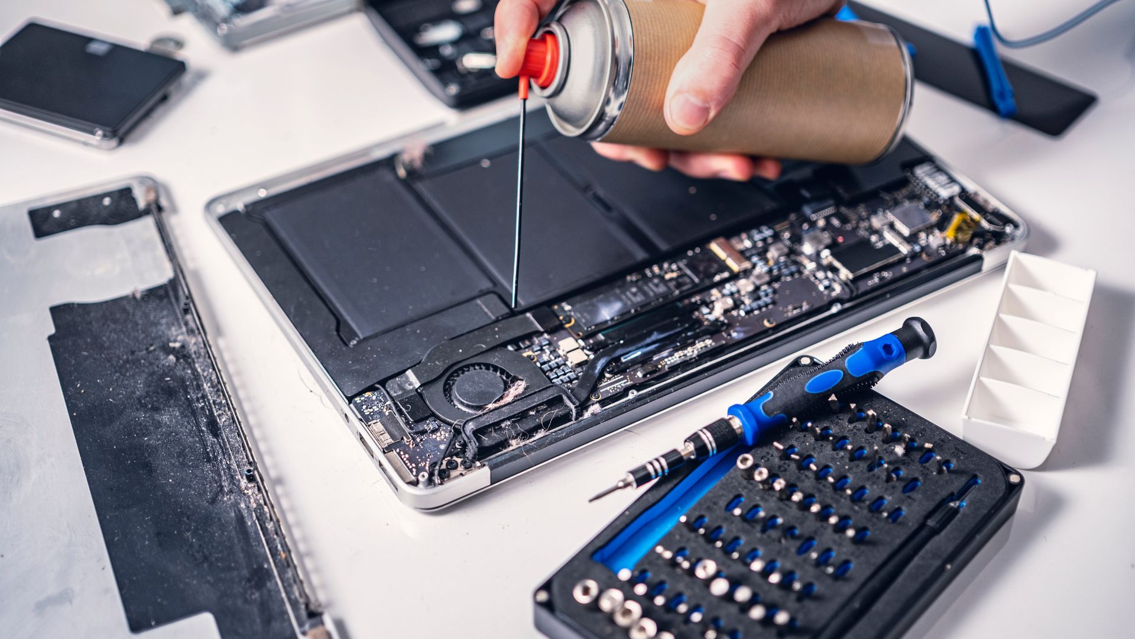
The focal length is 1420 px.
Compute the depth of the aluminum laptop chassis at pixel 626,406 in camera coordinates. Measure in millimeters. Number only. 607
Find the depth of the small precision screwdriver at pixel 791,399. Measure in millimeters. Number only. 584
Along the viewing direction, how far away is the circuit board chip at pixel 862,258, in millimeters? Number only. 670
